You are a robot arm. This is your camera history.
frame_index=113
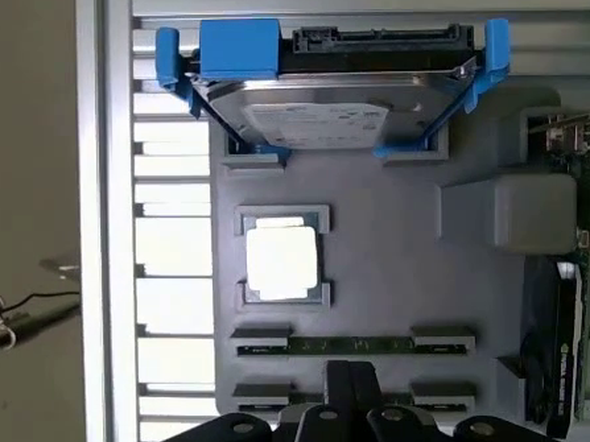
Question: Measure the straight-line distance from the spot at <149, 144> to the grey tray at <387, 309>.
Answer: 18.5 cm

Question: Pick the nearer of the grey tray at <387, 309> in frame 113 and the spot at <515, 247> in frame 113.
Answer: the spot at <515, 247> in frame 113

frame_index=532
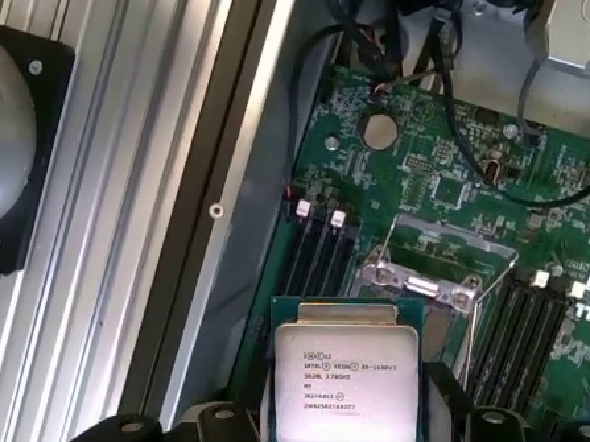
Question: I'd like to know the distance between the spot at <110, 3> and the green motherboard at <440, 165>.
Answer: 23.9 cm

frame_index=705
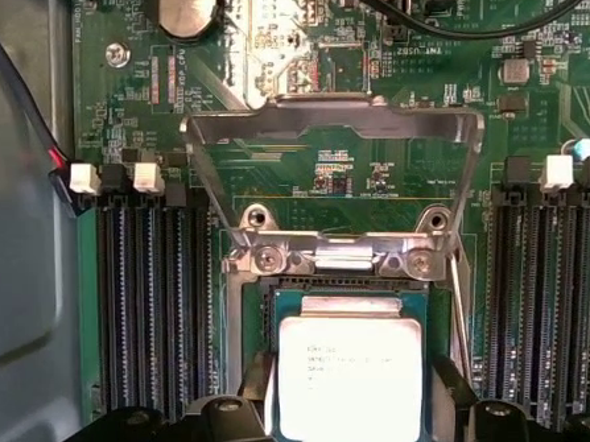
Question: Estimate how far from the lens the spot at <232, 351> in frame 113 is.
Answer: 30.7 cm

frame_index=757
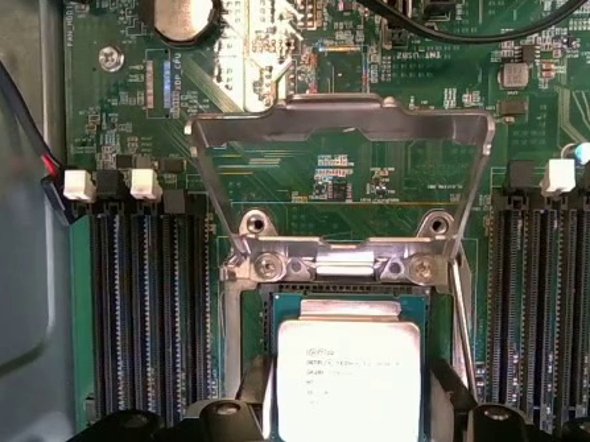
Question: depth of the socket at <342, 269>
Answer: 15.6 cm

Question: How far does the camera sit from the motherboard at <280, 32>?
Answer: 16.2 cm

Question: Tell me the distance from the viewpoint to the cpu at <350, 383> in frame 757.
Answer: 15.0 cm

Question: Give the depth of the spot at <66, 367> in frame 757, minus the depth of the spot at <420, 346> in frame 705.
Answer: 2.3 cm

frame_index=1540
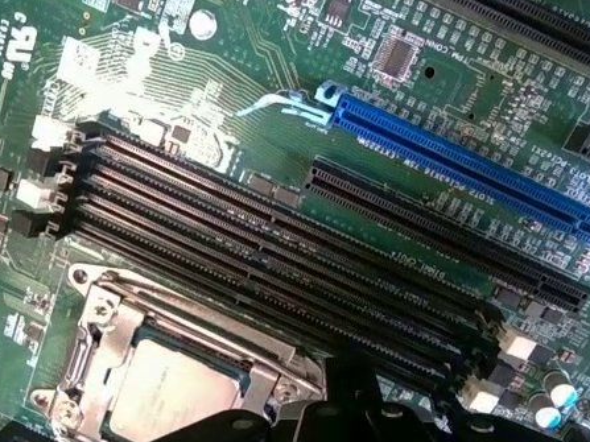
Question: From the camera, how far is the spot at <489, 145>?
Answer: 15.2 cm

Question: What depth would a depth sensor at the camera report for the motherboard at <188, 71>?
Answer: 15.8 cm

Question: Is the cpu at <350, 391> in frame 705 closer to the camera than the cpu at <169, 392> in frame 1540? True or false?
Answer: true

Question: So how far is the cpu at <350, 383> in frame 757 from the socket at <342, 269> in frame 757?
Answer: 3.3 cm

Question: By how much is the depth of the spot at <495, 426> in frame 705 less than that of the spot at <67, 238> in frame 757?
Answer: 7.3 cm

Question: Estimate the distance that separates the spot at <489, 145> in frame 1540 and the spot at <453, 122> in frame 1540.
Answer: 1.3 cm

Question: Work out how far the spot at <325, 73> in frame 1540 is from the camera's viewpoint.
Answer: 15.3 cm

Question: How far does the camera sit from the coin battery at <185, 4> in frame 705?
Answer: 16.3 cm

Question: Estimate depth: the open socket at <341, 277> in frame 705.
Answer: 16.0 cm

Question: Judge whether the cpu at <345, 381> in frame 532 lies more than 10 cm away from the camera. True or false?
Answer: true

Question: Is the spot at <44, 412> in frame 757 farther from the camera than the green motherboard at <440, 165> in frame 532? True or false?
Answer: false

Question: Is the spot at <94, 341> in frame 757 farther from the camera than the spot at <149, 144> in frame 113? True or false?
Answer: false

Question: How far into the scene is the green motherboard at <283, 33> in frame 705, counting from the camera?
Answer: 16.4 cm

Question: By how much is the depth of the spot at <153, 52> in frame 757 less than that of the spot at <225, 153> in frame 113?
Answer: 12.2 cm

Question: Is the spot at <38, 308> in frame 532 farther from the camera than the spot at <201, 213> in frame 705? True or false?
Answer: true

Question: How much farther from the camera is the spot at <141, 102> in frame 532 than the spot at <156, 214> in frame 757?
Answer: 19.6 cm

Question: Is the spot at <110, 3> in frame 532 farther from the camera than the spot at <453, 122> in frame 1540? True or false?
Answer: true

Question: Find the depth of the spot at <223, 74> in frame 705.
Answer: 16.7 cm

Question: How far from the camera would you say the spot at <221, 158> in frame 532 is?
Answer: 16.1 cm

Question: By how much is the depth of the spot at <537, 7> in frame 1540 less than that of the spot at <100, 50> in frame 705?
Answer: 4.2 cm

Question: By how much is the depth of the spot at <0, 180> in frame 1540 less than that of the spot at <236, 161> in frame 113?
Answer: 11.4 cm

